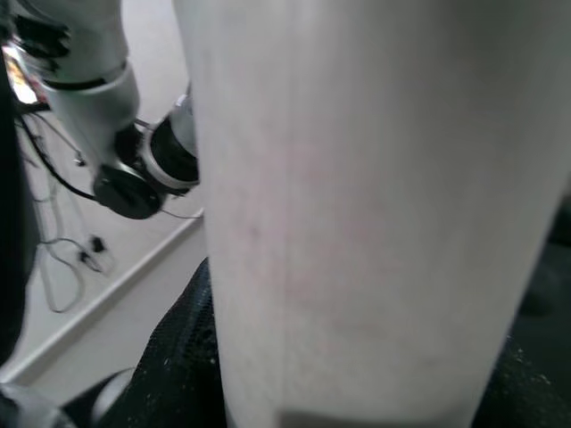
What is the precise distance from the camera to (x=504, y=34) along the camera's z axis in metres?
0.041

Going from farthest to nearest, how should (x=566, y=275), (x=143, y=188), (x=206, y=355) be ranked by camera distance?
1. (x=143, y=188)
2. (x=566, y=275)
3. (x=206, y=355)

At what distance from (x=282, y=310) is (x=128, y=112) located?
33.5cm

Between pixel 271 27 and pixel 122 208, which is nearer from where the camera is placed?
pixel 271 27

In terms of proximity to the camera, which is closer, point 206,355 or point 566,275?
point 206,355

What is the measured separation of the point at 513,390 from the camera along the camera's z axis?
0.205ft

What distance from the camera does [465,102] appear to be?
0.141 ft

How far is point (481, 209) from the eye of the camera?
0.159 feet

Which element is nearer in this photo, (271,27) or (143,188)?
(271,27)

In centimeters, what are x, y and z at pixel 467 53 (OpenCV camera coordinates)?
(2.1, -1.8, 4.1)

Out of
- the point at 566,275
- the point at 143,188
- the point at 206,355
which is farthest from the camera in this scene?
the point at 143,188

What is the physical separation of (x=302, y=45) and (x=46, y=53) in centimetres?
30.5

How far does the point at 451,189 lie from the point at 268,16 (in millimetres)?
32

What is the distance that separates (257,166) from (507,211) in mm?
35

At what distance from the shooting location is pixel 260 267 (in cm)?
5.6

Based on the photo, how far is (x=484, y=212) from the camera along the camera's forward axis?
49 mm

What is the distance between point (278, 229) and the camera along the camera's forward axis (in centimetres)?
5.3

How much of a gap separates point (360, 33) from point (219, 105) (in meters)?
0.021

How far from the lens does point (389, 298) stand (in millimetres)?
53

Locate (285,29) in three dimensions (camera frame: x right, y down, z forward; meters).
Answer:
(0.000, -0.022, 0.043)

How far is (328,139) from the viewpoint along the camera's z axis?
0.047m

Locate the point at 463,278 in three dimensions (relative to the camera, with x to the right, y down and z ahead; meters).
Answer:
(0.026, 0.010, 0.053)

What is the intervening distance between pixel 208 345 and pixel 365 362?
0.027 meters
